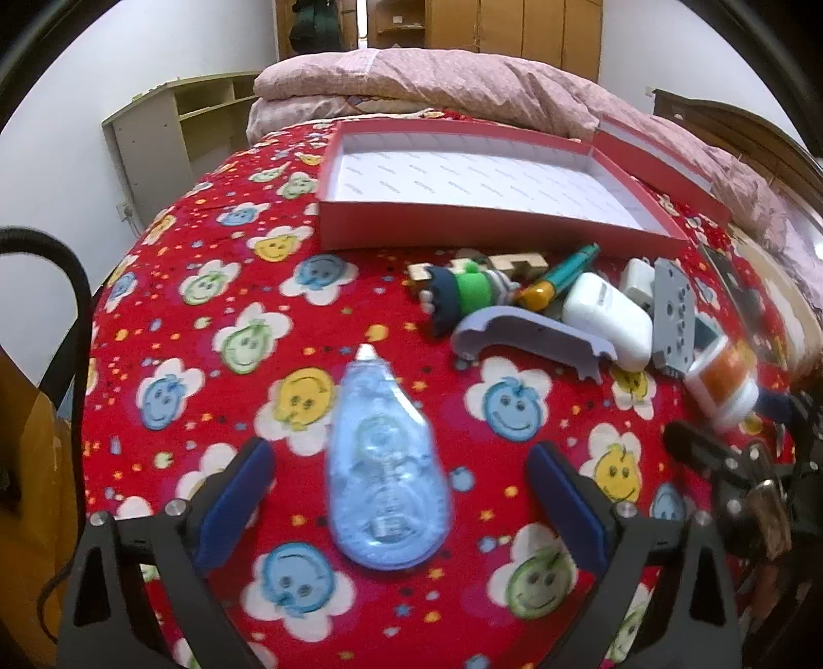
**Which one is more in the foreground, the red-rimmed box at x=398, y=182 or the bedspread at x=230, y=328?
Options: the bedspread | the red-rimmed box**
the bedspread

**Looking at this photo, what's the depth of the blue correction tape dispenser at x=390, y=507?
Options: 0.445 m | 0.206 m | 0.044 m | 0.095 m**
0.095 m

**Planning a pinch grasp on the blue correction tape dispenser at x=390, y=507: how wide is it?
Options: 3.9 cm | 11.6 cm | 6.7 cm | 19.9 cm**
3.9 cm

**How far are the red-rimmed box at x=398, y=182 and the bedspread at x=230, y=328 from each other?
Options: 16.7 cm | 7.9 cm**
16.7 cm

